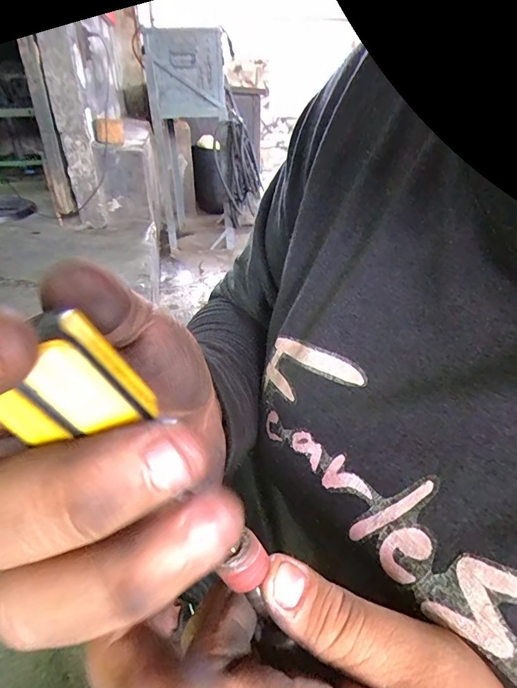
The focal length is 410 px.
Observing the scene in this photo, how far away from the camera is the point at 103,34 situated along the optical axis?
1.76 m

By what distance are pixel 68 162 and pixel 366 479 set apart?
1518 mm

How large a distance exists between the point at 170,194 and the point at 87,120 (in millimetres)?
708

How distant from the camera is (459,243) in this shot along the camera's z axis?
0.16 m

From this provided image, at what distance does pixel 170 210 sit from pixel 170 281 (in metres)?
0.49

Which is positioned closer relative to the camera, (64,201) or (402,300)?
(402,300)

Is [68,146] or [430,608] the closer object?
[430,608]

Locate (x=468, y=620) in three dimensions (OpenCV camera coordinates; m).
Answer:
(0.066, 0.087, 0.128)

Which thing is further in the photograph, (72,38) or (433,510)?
(72,38)

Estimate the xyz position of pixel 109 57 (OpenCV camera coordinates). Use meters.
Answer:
(-0.627, -1.207, 1.722)

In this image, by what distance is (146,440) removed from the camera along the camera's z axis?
0.07m

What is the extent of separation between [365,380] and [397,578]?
7.6cm

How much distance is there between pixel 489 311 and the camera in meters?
0.15

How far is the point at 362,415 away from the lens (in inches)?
6.66

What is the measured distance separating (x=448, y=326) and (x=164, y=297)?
1.51 meters

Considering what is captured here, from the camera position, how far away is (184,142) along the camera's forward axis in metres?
2.14

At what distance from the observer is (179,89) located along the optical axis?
5.118ft

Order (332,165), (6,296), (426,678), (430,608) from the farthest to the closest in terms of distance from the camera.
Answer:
1. (6,296)
2. (332,165)
3. (430,608)
4. (426,678)

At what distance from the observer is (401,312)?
0.17 meters

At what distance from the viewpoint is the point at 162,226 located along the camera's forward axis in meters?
2.12

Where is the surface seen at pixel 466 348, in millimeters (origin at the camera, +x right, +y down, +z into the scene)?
(78, 2, 153)

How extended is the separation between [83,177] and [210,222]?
893 millimetres

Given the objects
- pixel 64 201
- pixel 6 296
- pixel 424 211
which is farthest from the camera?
pixel 64 201
